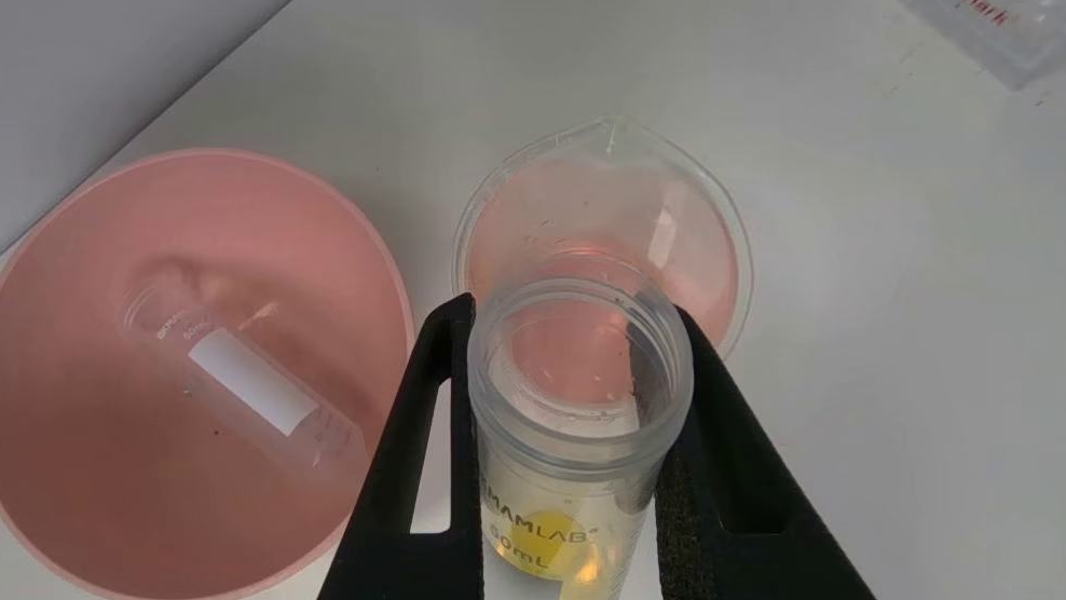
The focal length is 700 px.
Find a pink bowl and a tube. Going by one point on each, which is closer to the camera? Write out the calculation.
Pink bowl: pixel (83, 501), depth ≈ 24.3 cm
Tube: pixel (568, 478), depth ≈ 9.6 cm
Compare the depths: 9.6 < 24.3
Closer to the camera: tube
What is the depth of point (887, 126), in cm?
29.8
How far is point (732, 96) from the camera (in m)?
0.307
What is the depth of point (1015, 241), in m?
0.284
